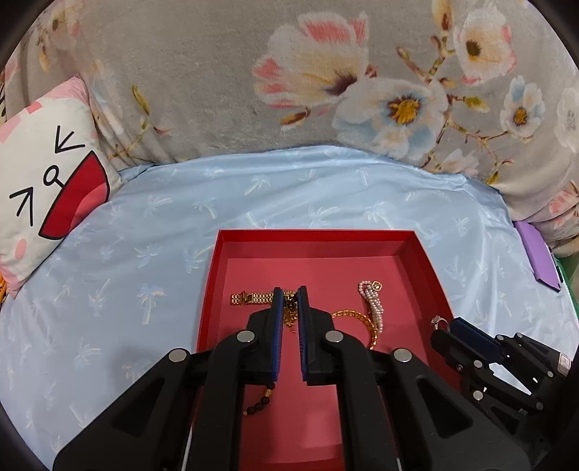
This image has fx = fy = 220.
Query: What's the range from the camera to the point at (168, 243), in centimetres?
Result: 28.1 centimetres
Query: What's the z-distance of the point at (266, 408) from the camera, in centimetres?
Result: 15.5 centimetres
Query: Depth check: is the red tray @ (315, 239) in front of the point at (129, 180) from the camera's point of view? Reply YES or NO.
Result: YES
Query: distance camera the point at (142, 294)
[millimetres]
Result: 225 millimetres
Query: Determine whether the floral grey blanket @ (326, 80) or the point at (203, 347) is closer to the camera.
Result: The point at (203, 347)
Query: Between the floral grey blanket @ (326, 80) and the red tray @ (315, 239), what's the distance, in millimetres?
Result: 254 millimetres
